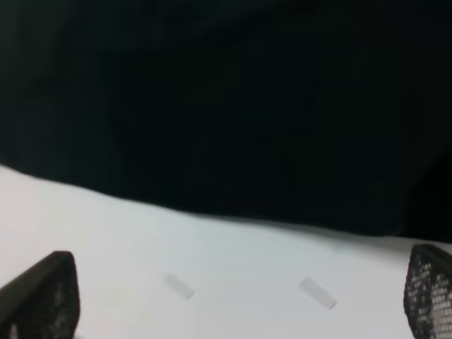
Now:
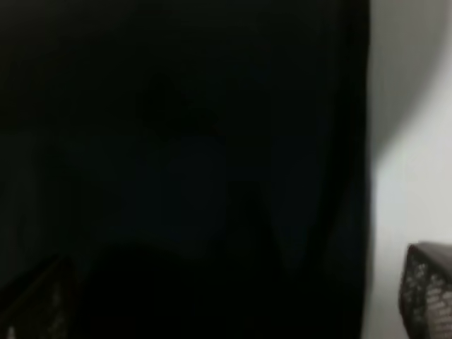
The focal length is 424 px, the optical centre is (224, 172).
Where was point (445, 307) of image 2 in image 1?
on the gripper
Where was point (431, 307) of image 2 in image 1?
on the gripper
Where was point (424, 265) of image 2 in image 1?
on the gripper
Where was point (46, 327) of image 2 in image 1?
on the gripper
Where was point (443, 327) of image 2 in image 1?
on the gripper
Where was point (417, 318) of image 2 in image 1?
on the gripper
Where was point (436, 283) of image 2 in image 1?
on the gripper
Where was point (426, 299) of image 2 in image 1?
on the gripper
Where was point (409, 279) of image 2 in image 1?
on the gripper
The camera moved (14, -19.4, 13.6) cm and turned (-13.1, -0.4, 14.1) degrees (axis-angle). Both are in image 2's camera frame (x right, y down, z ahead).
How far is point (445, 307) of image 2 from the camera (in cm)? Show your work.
In image 1: it moves with the camera, so can't triangulate
Depth by eye ≈ 10.0 cm
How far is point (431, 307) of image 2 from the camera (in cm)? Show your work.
In image 1: it moves with the camera, so can't triangulate
Depth by eye ≈ 10.6 cm
